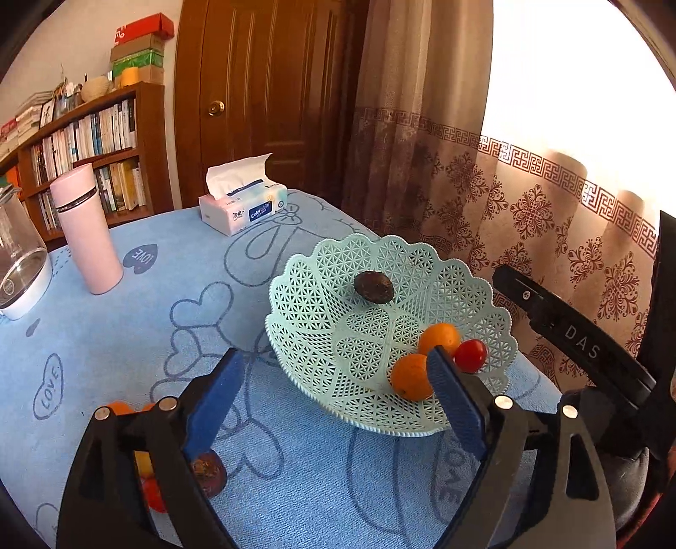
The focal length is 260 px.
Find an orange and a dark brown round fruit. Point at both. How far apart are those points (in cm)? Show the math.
Orange: pixel (409, 380), depth ≈ 17.4 cm
Dark brown round fruit: pixel (374, 286), depth ≈ 26.0 cm
Difference across the image ≈ 6.7 cm
Depth difference = 26.0 − 17.4 = 8.6 cm
Distance = √(difference across the image² + depth difference²) = √(6.7² + 8.6²) = 10.9 cm
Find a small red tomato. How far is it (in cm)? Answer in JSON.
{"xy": [470, 355], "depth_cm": 18.4}
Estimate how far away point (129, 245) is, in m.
0.325
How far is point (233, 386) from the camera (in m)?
0.094
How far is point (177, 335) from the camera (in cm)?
21.7
